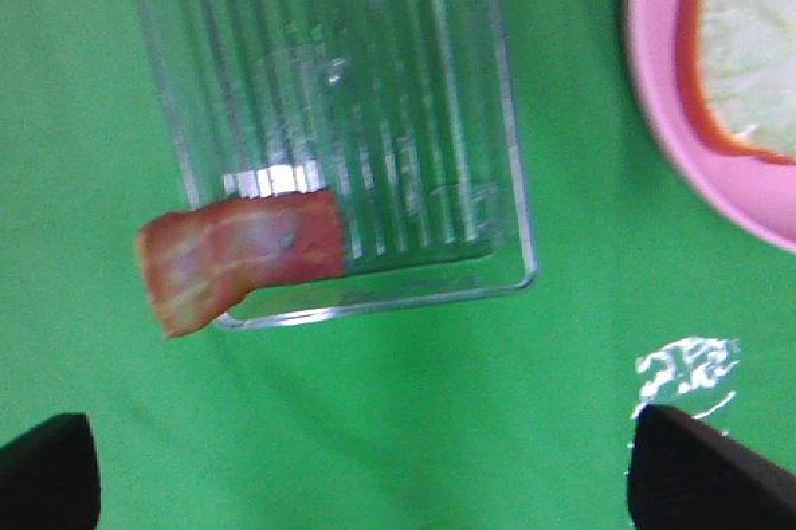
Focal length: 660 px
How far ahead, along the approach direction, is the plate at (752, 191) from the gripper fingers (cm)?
17.9 cm

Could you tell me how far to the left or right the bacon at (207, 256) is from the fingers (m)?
left by 0.063 m

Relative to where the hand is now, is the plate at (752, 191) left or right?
right

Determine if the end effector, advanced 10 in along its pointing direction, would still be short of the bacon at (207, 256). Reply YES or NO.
NO

